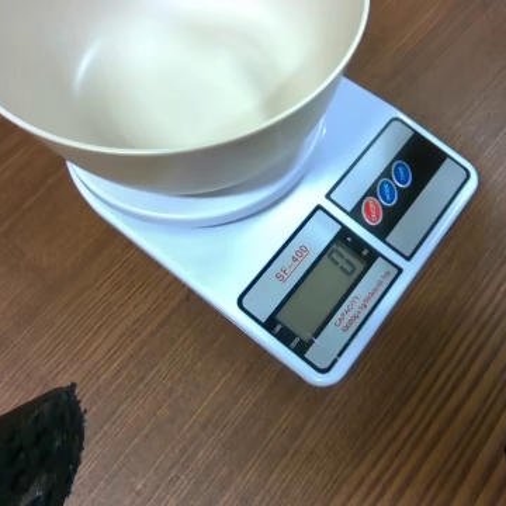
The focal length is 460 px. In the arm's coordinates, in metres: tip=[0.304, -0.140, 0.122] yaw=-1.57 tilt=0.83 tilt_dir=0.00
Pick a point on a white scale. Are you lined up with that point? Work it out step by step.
White scale: at (298, 248)
Spot straight below the gripper: (302, 425)
Gap right in the picture: about -0.003 m
Gap up in the picture: about 0.084 m
Picture right, in the arm's axes = (cos(yaw), sin(yaw)) = (cos(-1.57), sin(-1.57)) = (0.001, -1.000)
Picture up, in the arm's axes = (-sin(yaw), cos(yaw)) = (1.000, 0.001)
Move = gap right * picture right + gap up * picture up = -0.003 * (0.001, -1.000) + 0.084 * (1.000, 0.001) = (0.084, 0.003) m
New position = tip + move = (0.304, -0.140) + (0.084, 0.003) = (0.388, -0.137) m
Length of the move = sqrt(0.084^2 + 0.003^2) = 0.084 m
Lined up (within 0.02 m)? 0.084 >= 0.02, so no
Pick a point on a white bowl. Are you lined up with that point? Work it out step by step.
White bowl: at (173, 90)
Spot straight below the gripper: (302, 425)
Gap right in the picture: about -0.070 m
Gap up in the picture: about 0.165 m
Picture right, in the arm's axes = (cos(yaw), sin(yaw)) = (cos(-1.57), sin(-1.57)) = (0.001, -1.000)
Picture up, in the arm's axes = (-sin(yaw), cos(yaw)) = (1.000, 0.001)
Move = gap right * picture right + gap up * picture up = -0.070 * (0.001, -1.000) + 0.165 * (1.000, 0.001) = (0.165, 0.070) m
New position = tip + move = (0.304, -0.140) + (0.165, 0.070) = (0.469, -0.070) m
Length of the move = sqrt(0.165^2 + 0.070^2) = 0.179 m
Lined up (within 0.02 m)? 0.179 >= 0.02, so no
